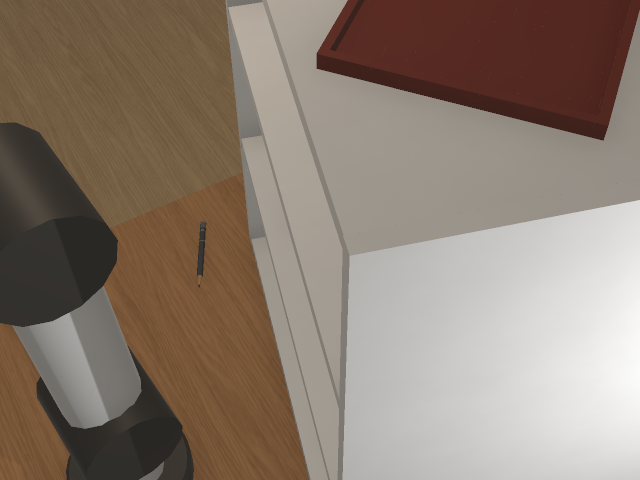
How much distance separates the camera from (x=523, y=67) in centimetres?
60.3

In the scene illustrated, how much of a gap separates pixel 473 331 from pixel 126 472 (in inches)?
18.07

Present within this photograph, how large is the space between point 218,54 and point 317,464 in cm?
161.6

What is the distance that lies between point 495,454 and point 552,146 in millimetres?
311

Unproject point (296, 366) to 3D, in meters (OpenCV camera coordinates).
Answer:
(-0.028, 0.153, 1.123)

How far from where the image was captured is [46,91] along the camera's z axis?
2.369 meters

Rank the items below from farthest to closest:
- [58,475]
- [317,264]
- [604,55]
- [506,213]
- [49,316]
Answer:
[58,475]
[317,264]
[49,316]
[604,55]
[506,213]

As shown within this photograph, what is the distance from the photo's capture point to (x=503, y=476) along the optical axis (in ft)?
2.654

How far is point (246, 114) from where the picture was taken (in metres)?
1.072

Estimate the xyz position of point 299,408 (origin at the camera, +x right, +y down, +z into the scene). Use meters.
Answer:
(-0.024, 0.197, 1.088)

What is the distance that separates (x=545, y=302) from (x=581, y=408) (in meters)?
0.179

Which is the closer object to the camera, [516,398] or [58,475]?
[516,398]

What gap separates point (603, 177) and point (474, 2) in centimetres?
17.2

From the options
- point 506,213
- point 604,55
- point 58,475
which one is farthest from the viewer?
point 58,475

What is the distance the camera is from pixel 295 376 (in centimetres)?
111.5

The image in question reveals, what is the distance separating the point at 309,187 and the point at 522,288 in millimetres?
267

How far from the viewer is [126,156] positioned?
222.5 cm

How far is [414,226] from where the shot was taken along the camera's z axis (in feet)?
1.716

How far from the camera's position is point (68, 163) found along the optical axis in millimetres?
2211

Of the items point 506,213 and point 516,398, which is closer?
point 506,213

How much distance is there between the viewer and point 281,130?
0.840 metres

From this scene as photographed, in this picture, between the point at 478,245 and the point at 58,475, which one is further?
the point at 58,475

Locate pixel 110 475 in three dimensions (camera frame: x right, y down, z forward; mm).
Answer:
(-203, 228, 903)
